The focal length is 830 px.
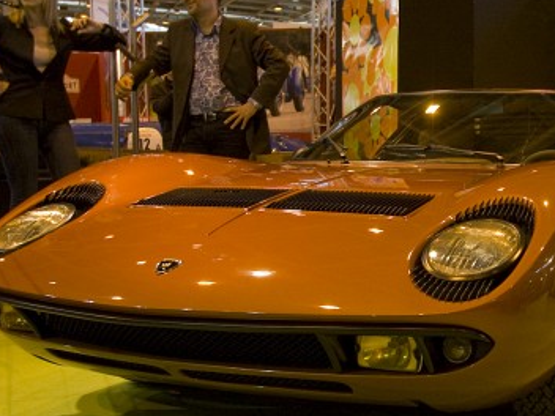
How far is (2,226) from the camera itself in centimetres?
231

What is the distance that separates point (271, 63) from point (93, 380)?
5.68 ft

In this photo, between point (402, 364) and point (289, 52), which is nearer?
point (402, 364)

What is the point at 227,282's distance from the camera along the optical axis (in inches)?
69.0

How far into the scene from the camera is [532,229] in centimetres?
175

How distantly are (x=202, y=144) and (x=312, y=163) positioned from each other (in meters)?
1.17

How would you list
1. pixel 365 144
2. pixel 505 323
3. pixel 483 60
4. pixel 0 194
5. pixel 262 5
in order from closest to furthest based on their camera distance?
pixel 505 323, pixel 365 144, pixel 0 194, pixel 483 60, pixel 262 5

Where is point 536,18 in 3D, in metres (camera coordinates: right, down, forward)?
(2.20, -1.62, 6.96)

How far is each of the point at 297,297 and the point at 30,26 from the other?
8.50 ft

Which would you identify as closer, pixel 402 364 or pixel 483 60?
pixel 402 364

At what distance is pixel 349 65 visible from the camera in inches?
310

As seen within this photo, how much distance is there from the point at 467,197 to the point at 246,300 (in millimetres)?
609

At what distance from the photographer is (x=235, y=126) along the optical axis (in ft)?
12.6

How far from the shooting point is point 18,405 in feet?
8.53

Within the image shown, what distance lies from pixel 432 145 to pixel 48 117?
1.85 meters

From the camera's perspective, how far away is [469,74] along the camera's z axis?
6970mm

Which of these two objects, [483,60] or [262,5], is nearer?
[483,60]

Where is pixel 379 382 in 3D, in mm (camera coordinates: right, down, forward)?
(210, 361, 1690)

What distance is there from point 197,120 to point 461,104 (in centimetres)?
138

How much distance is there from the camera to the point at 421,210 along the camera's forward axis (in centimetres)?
194

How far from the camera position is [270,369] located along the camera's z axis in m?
1.75

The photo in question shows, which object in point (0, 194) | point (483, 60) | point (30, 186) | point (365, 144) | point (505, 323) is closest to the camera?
point (505, 323)

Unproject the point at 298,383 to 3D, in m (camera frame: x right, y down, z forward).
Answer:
(0.05, 0.38, 1.76)
